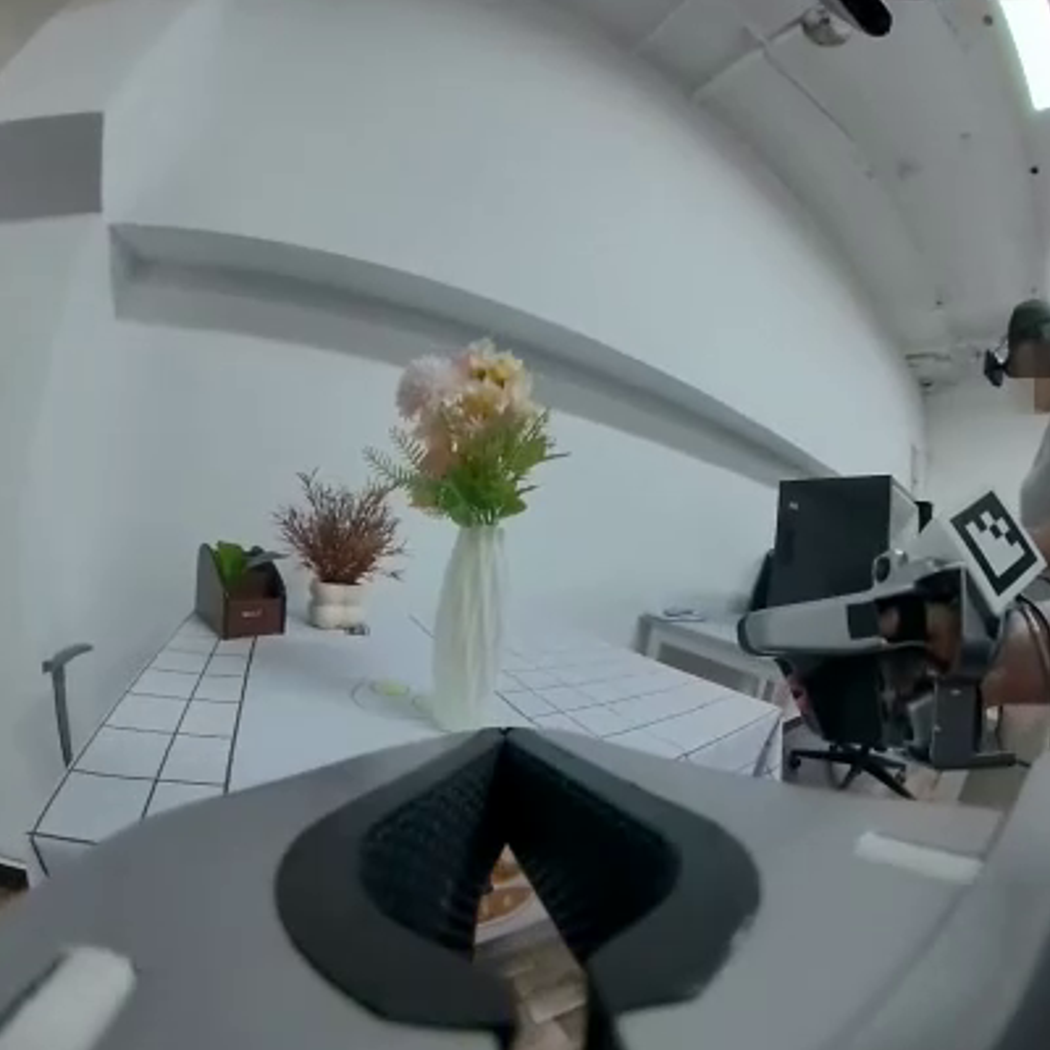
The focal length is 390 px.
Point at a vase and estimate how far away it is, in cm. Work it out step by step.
Position in the image: (471, 602)
Edges: (434, 628), (502, 628)
Size in pixels = 502 - 434 = 68 px
True size ≈ 6.6 cm
Distance = focal length · true size / size in pixels = 390 · 6.6 / 68 = 37.9 cm
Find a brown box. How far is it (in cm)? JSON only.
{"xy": [248, 612], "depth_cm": 52.7}
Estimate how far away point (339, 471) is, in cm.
85.1
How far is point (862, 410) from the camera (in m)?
1.884
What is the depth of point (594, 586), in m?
1.189
